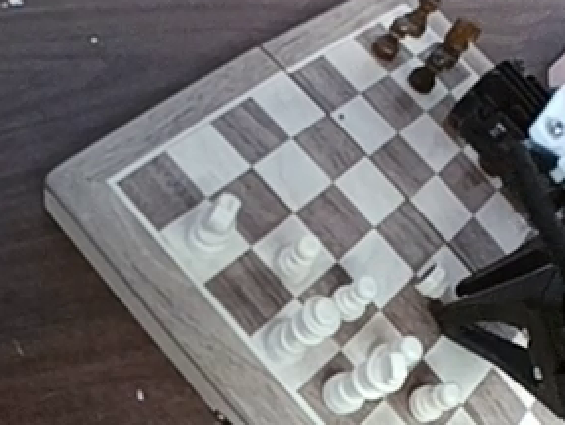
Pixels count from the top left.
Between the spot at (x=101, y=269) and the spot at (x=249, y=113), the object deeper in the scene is the spot at (x=249, y=113).
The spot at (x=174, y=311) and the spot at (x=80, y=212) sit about 6.1 cm from each other.
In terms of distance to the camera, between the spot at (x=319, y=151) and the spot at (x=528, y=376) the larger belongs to the spot at (x=319, y=151).
